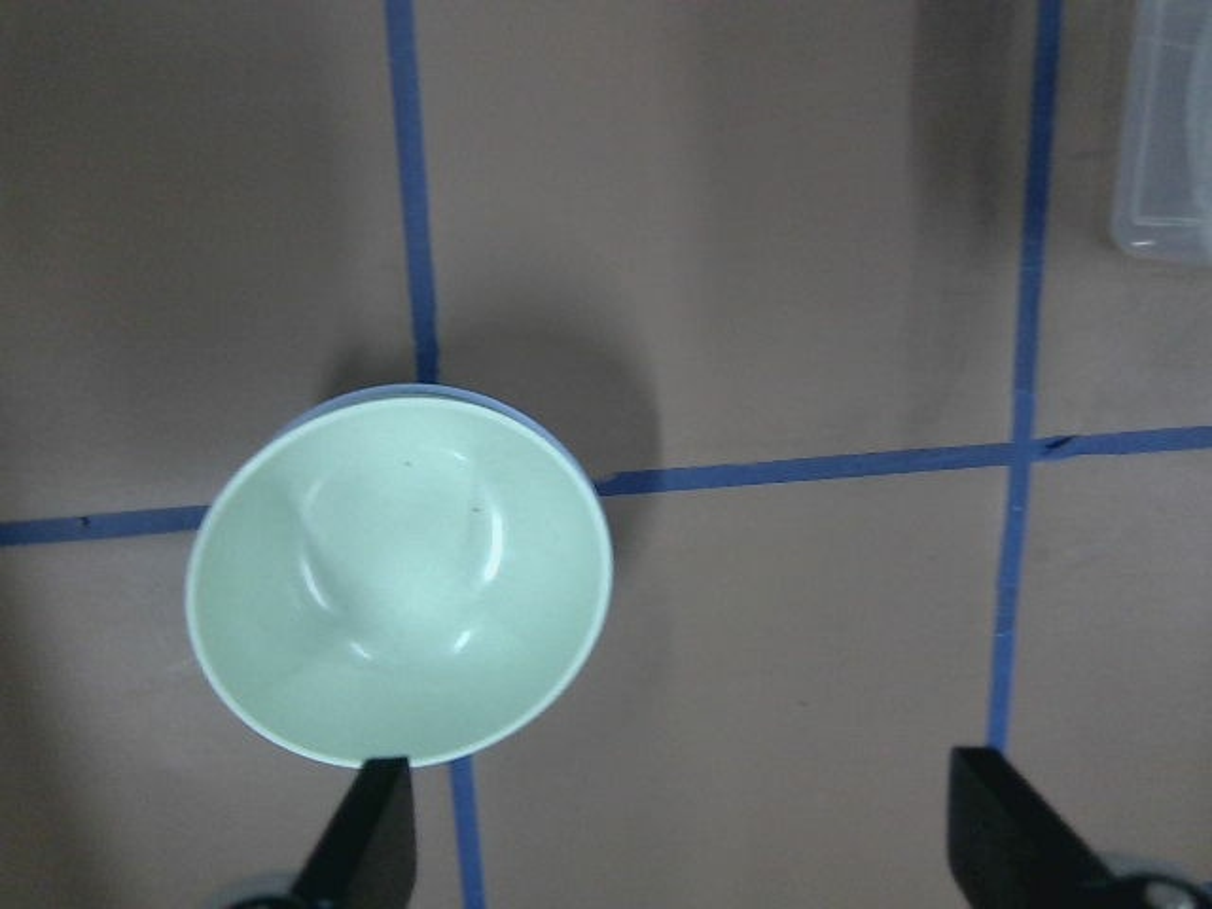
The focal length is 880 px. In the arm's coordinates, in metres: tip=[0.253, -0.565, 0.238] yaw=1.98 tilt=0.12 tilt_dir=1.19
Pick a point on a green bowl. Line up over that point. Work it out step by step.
Green bowl: pixel (398, 586)
Spot straight below the gripper: (604, 522)
Gap right in the picture ≈ -0.086 m
Gap up in the picture ≈ -0.039 m
Picture right, in the arm's axes = (cos(yaw), sin(yaw)) = (cos(1.98), sin(1.98)) = (-0.398, 0.917)
Picture up, in the arm's axes = (-sin(yaw), cos(yaw)) = (-0.917, -0.398)
Move = gap right * picture right + gap up * picture up = -0.086 * (-0.398, 0.917) + (-0.039) * (-0.917, -0.398) = (0.070, -0.063) m
Target = tip + move = (0.253, -0.565) + (0.070, -0.063) = (0.323, -0.628) m
Length of the move = sqrt(0.070^2 + (-0.063)^2) = 0.094 m
Lined up before moving (within 0.02 m)? 0.094 >= 0.02, so no
